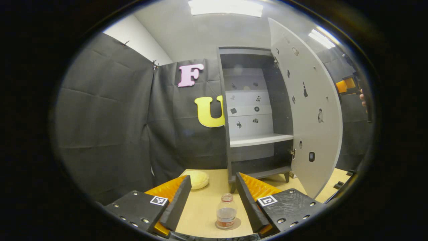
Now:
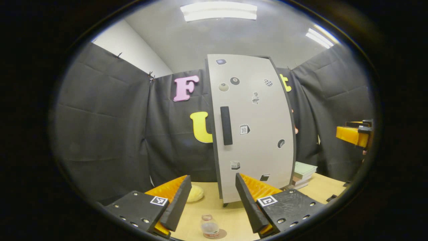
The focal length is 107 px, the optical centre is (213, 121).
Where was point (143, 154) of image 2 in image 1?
[144, 140]
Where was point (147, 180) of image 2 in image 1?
[148, 169]
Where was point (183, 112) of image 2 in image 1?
[187, 98]
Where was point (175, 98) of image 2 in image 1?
[180, 83]
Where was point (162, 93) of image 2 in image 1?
[166, 80]
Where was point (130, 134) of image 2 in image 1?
[132, 119]
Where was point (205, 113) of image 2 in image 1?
[210, 99]
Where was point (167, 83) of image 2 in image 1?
[171, 70]
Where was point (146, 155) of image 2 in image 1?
[147, 141]
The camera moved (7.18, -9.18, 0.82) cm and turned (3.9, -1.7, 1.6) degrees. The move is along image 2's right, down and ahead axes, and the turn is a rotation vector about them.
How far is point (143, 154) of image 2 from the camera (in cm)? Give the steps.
Same point in image 1: (144, 140)
Lens distortion: too large to triangulate
Depth by eye ≈ 86.9 cm
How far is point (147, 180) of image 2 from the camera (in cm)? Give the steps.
Same point in image 1: (148, 169)
Lens distortion: too large to triangulate
Depth by eye ≈ 78.3 cm
